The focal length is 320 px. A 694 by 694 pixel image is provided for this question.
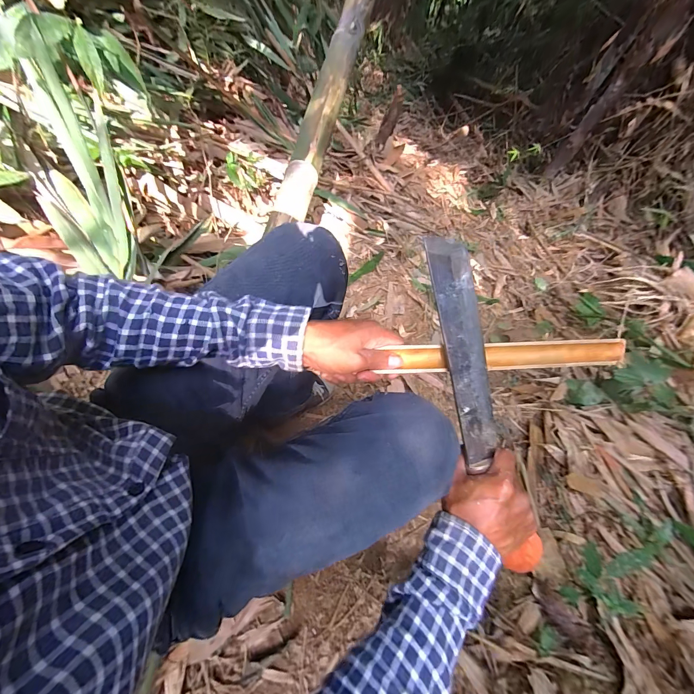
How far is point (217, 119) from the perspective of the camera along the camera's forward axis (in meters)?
1.36

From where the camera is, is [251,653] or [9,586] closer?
[9,586]

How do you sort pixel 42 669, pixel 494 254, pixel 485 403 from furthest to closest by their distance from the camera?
pixel 494 254
pixel 485 403
pixel 42 669

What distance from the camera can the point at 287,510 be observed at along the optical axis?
0.31 m

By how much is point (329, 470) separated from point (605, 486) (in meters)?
0.90

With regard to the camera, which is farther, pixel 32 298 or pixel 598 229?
pixel 598 229

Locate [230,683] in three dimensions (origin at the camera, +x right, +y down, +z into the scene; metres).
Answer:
(-0.188, 0.541, 0.513)

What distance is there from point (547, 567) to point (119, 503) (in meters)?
0.78

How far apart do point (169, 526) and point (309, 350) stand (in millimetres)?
211

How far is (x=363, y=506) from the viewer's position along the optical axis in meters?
0.30

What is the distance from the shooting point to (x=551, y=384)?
3.410ft

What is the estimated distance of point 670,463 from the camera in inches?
35.15

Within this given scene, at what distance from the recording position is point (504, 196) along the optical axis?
243.4 centimetres

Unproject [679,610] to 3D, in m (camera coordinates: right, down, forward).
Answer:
(0.691, 0.548, 0.663)

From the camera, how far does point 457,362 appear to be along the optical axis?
0.33 metres

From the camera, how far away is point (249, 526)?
33.3 centimetres

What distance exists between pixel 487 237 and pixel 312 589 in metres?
2.18

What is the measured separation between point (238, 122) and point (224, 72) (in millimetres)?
187

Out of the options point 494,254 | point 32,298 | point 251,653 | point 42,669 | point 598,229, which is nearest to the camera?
point 42,669

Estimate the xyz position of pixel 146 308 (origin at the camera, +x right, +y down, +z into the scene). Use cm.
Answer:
(-19.2, -3.7, 30.6)

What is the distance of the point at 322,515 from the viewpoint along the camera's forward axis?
0.31 m

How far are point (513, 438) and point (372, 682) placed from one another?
821mm

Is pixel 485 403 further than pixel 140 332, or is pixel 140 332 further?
pixel 485 403
